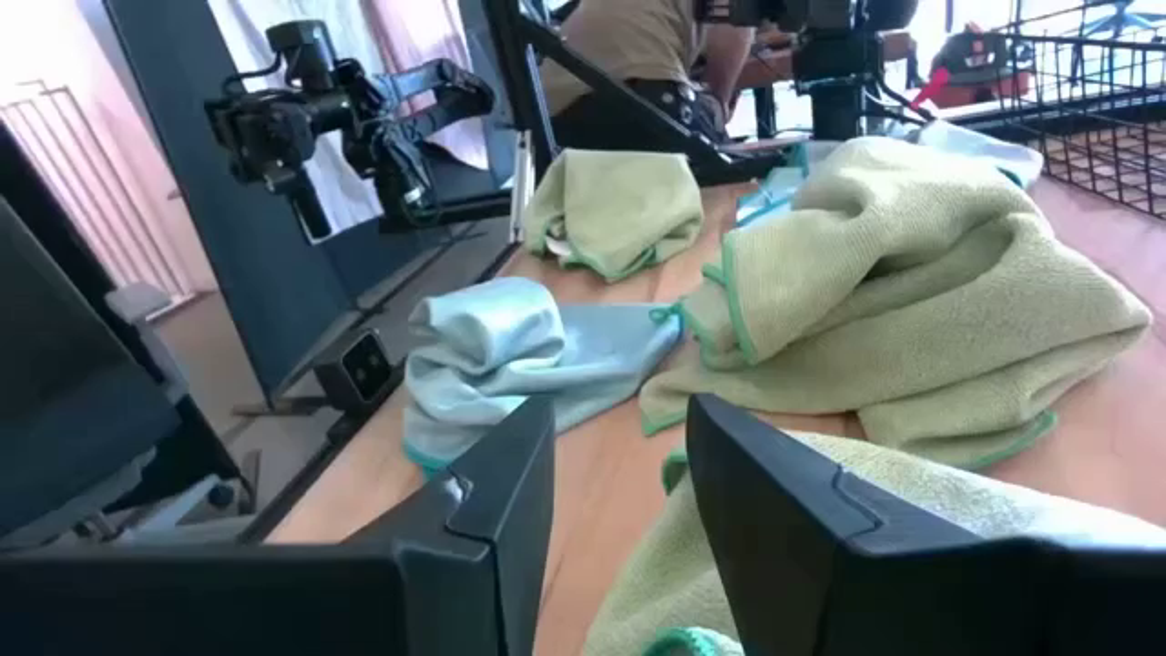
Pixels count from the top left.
(1) Could you tell me the width of the cloth located at (613, 217) (millimetres)? A rough figure will do. Just the number.
Solution: 182
(2) Which is nearer to us in this shot, the light blue towel located at (516, 347) or the pale yellow-green towel located at (665, 598)?
Solution: pale yellow-green towel
(3) Give the depth of the cloth located at (613, 217) relative to the camera. In millimetres, please. A rough figure will do. Just the number.
Solution: 577
